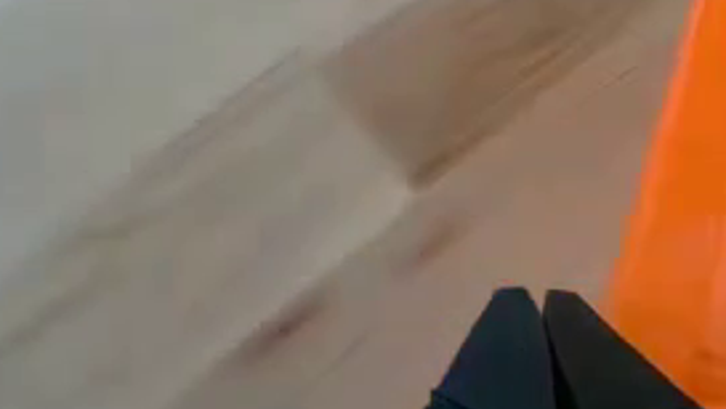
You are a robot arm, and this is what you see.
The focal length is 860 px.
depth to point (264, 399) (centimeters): 18.4
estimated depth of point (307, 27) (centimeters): 19.6
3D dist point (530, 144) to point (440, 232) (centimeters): 3.0
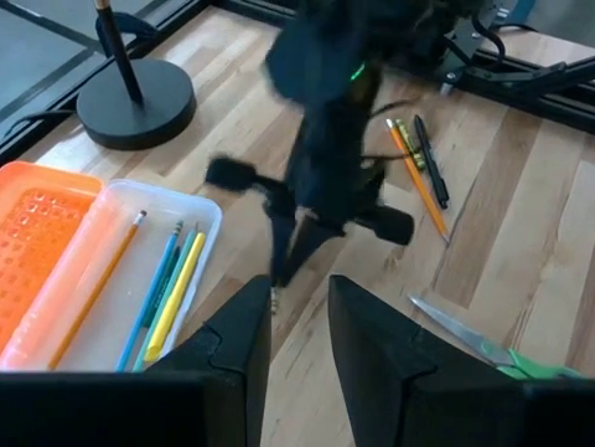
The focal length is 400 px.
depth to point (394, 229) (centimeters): 35.2
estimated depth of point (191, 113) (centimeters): 52.4
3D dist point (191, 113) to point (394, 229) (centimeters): 32.0
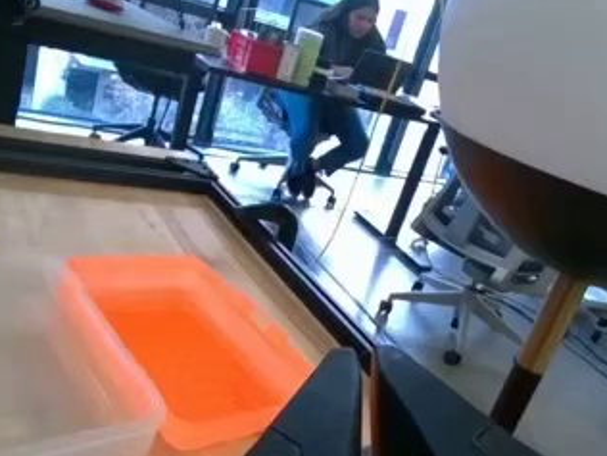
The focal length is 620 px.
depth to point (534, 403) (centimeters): 237.4
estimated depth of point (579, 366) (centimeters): 283.3
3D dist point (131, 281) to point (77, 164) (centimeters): 28.5
